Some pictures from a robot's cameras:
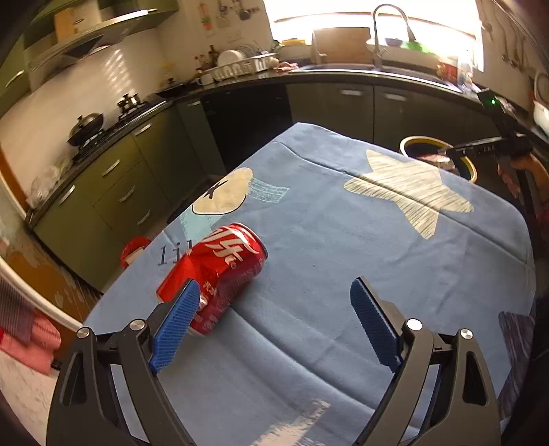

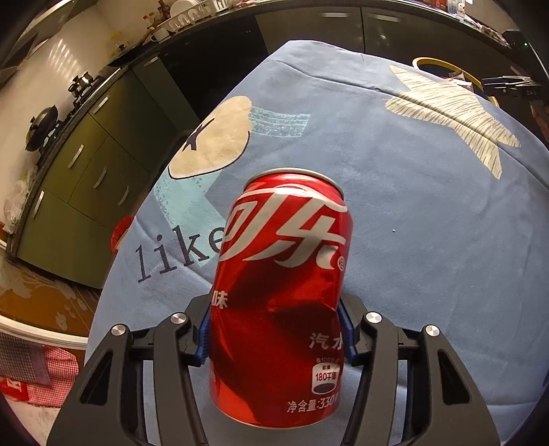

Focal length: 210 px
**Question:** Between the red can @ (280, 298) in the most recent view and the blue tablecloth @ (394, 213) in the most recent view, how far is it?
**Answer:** That's roughly 0.113 m.

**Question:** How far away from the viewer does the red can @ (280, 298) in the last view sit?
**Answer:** Roughly 0.070 m.

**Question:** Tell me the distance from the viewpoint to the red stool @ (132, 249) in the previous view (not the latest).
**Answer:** It's 1.112 m away.

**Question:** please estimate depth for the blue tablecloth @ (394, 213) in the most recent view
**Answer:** Around 0.135 m.

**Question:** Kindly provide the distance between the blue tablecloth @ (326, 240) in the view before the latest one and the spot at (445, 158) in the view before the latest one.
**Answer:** roughly 0.452 m

